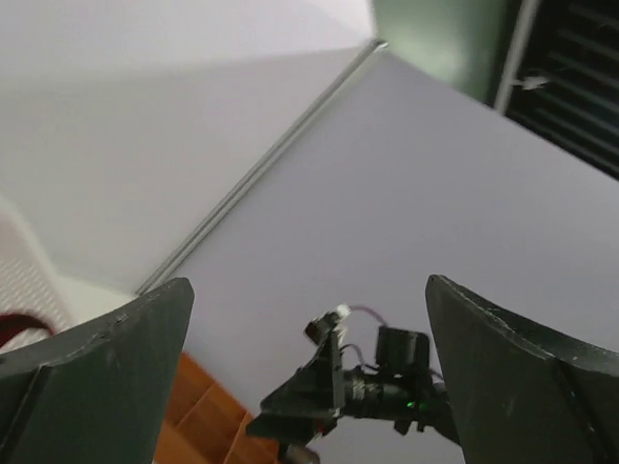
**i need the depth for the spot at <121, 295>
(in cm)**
95 cm

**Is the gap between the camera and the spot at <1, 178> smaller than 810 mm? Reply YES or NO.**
YES

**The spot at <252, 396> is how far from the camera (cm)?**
91 cm

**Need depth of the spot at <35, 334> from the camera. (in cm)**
46 cm

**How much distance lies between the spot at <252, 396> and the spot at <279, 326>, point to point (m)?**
0.16 m

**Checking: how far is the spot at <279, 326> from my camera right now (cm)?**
95 cm

